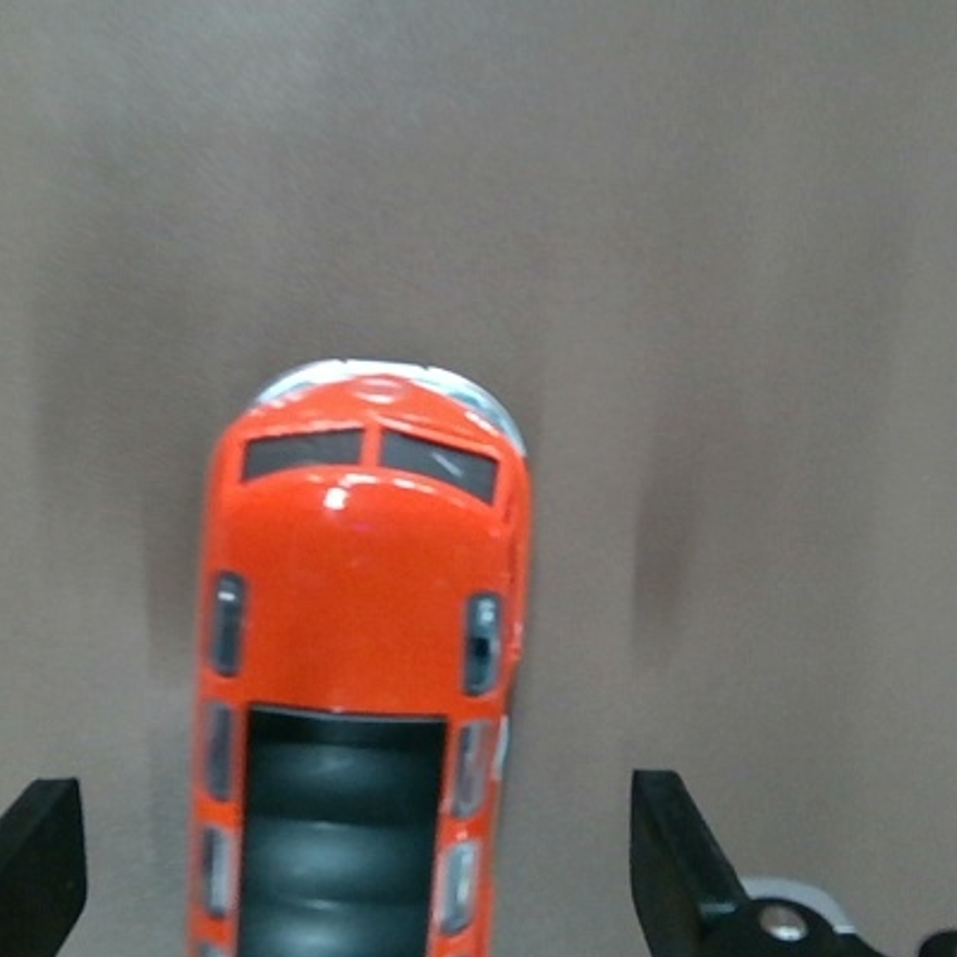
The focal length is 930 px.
Based on the wrist camera, what up or down move of the end effector aligns it with the bus at (357, 699)?
32 mm up

